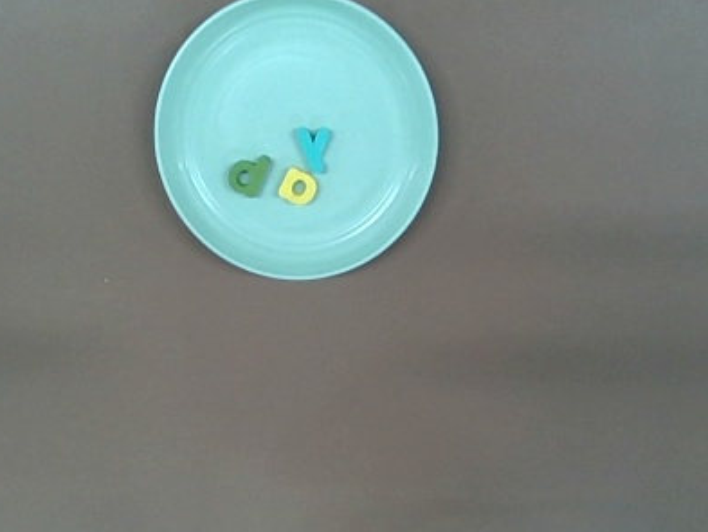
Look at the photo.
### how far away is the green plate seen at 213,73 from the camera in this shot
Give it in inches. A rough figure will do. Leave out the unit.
19

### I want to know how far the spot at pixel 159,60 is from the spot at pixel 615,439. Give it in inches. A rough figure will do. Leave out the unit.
19

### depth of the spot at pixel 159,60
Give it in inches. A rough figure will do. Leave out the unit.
20

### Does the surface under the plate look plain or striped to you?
Plain, with no stripes

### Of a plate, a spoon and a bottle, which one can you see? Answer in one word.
Plate

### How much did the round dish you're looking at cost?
I can't tell its price from a photo.

